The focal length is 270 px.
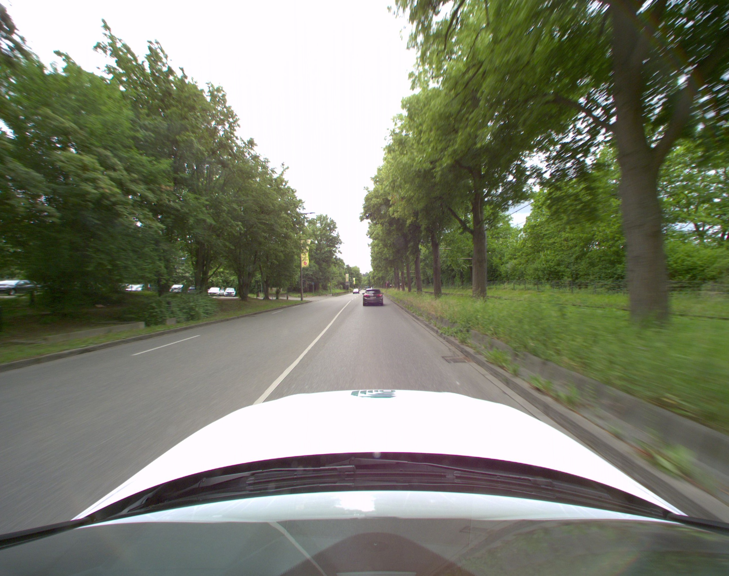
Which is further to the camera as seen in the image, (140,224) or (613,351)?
(140,224)

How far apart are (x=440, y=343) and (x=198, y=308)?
41.5 feet

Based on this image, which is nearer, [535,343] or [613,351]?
[613,351]

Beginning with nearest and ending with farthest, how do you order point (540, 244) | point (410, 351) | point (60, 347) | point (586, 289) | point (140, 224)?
point (586, 289) → point (410, 351) → point (60, 347) → point (140, 224) → point (540, 244)

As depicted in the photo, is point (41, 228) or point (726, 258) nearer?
point (41, 228)

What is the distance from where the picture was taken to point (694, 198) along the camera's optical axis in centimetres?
2030

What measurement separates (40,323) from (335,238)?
174 feet

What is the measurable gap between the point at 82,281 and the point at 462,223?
16092 millimetres

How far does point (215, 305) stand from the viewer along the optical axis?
15732mm

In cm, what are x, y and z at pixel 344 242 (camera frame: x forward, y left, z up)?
(6234, 576, 985)

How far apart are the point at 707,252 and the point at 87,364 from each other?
2745 centimetres

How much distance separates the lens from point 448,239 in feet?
63.5

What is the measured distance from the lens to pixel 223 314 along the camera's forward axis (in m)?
17.3

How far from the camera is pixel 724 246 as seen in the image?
58.4 feet

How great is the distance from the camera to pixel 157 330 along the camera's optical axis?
1040 cm

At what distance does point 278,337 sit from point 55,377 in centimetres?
471

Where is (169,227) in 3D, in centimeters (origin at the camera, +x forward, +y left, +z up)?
(1253, 918, 267)

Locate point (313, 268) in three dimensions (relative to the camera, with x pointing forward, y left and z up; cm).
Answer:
(5817, 1192, 386)

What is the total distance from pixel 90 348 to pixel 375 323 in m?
9.12

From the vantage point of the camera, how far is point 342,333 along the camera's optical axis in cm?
922

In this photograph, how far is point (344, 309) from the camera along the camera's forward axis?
19825 mm

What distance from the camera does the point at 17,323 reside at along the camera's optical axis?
9.40 metres

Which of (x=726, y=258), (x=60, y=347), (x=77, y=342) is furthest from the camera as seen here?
(x=726, y=258)
